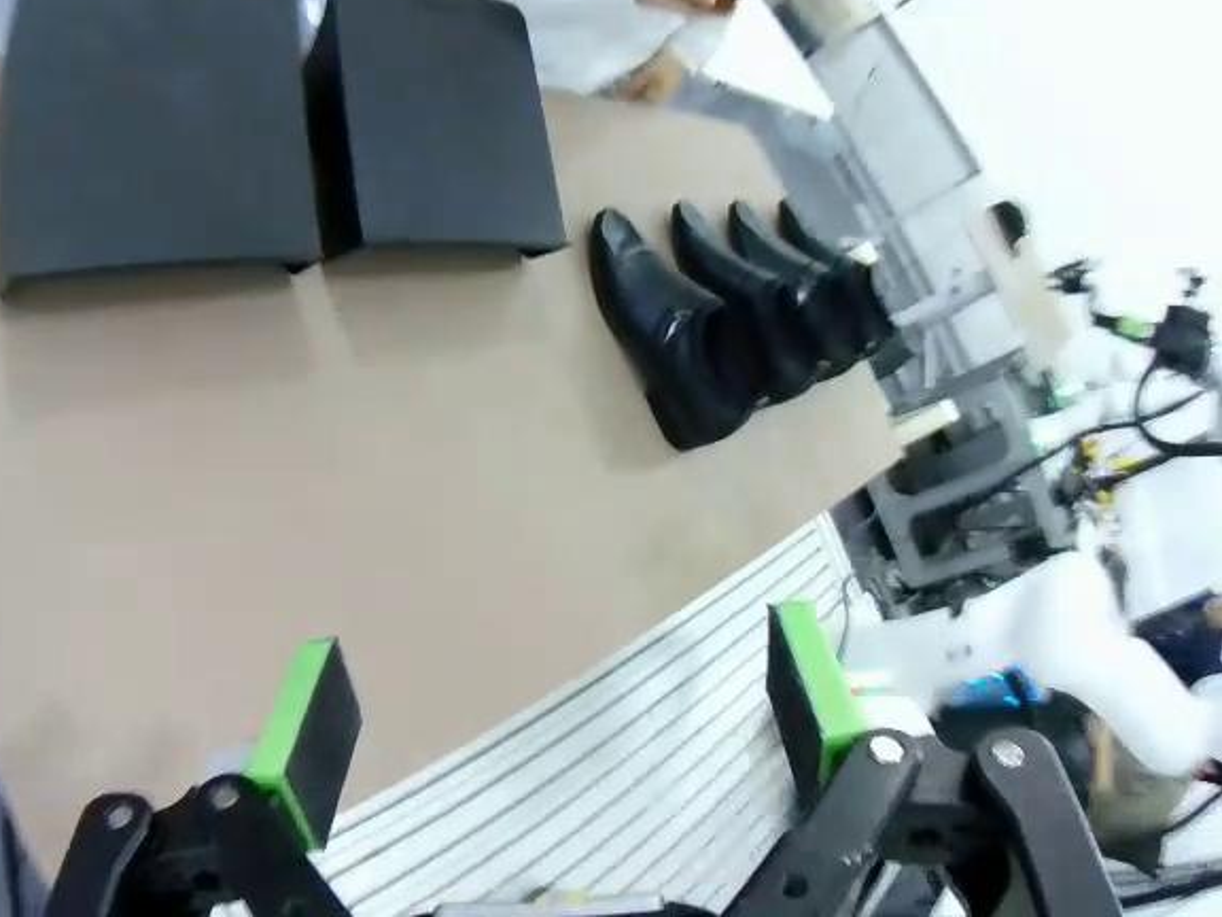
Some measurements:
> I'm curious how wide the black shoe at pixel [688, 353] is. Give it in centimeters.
10.4 centimeters.
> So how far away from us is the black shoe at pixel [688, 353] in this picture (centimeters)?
73.5 centimeters.
